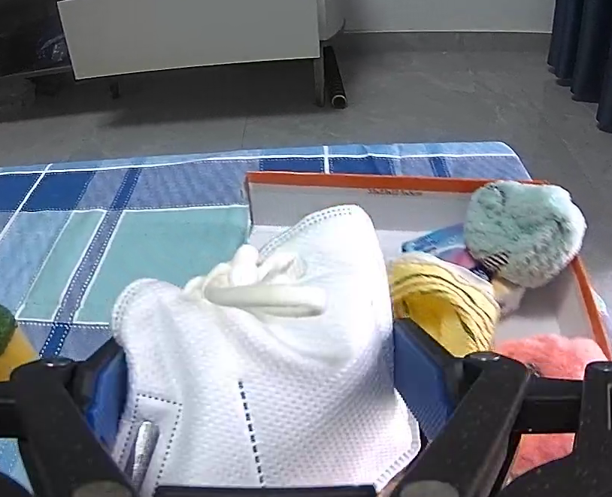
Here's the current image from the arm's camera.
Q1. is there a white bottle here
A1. no

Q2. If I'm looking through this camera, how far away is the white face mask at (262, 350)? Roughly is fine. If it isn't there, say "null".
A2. 115 millimetres

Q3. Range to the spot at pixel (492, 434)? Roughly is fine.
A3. 73 millimetres

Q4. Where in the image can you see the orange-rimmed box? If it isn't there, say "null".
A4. (583, 291)

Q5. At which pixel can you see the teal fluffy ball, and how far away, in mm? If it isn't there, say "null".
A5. (525, 233), 320 millimetres

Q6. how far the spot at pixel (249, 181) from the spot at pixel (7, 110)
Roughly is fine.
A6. 1456 millimetres

